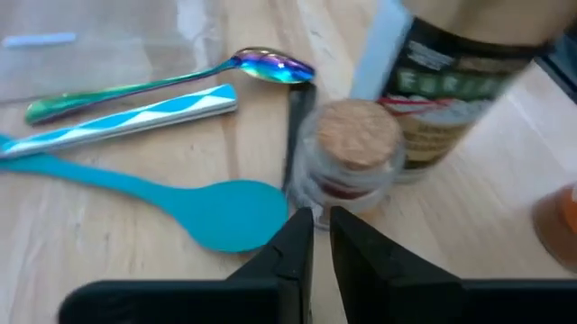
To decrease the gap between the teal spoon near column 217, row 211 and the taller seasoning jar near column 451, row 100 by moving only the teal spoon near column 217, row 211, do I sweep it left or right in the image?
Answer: Right
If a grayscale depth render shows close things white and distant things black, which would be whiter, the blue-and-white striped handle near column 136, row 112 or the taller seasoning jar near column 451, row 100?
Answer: The taller seasoning jar
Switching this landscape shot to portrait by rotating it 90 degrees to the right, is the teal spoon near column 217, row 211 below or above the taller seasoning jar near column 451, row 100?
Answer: Above
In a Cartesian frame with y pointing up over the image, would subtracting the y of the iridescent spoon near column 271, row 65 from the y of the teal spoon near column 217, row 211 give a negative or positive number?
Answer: Negative
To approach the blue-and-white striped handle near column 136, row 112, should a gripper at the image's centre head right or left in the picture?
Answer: Left
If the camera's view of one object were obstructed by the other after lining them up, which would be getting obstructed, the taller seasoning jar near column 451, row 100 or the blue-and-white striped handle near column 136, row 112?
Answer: The blue-and-white striped handle
